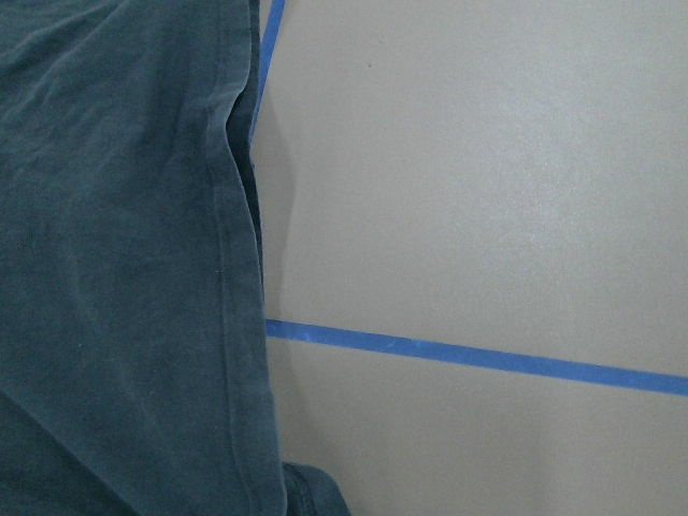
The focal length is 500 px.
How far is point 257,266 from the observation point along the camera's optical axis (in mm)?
289

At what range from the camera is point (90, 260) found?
0.29 m

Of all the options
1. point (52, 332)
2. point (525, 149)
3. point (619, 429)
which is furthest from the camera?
point (525, 149)

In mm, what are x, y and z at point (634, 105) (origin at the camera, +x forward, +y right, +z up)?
(313, 183, 95)

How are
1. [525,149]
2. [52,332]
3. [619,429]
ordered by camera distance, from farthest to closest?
[525,149] > [52,332] > [619,429]

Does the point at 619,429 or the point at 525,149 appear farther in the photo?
the point at 525,149

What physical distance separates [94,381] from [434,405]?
7.26 inches

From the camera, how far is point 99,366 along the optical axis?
10.73 inches

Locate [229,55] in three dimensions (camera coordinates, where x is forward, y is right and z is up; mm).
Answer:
(339, -79, 137)

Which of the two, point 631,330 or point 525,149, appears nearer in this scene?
point 631,330

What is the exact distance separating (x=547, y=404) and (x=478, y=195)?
0.408ft

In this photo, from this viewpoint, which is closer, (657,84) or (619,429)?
(619,429)

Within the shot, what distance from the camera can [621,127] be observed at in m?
0.31

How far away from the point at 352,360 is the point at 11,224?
22.0 centimetres

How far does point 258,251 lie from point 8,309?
145 millimetres

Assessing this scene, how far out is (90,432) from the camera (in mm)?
261

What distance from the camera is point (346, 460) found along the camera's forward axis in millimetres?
257

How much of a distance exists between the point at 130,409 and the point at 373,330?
13.7cm

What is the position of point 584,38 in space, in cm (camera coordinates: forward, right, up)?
(33.3, 16.1, 14.7)

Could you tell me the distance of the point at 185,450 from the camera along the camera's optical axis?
0.26 m

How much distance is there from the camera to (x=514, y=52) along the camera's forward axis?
33.4cm

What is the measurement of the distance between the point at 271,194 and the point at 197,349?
0.10m

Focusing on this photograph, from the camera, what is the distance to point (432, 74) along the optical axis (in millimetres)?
333
